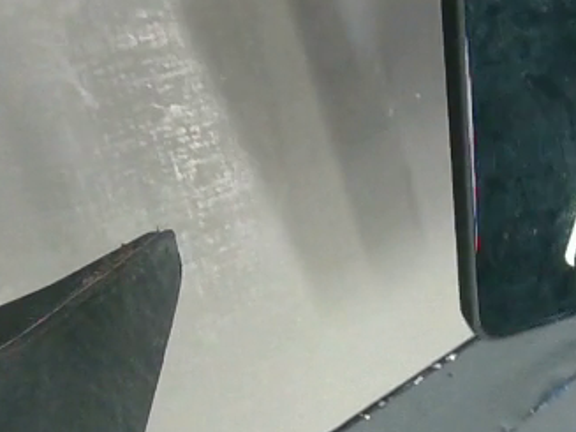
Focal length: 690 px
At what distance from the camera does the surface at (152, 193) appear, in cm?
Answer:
Estimated at 25.0 cm.
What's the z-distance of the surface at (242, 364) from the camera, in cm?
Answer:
About 28.1 cm from the camera.
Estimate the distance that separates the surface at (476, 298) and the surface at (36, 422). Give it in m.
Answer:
approx 0.172 m
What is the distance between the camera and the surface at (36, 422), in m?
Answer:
Estimated at 0.095 m.
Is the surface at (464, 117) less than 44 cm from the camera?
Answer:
yes
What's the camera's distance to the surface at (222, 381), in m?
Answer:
Roughly 0.278 m.
